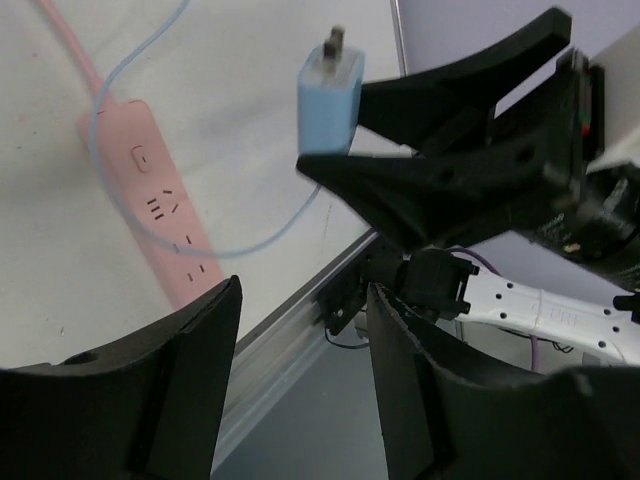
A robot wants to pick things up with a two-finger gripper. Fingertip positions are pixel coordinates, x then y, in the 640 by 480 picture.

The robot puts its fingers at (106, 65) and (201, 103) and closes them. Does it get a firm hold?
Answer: No

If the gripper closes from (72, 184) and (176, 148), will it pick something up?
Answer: Yes

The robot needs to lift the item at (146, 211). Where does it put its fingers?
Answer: [[98, 232], [194, 187]]

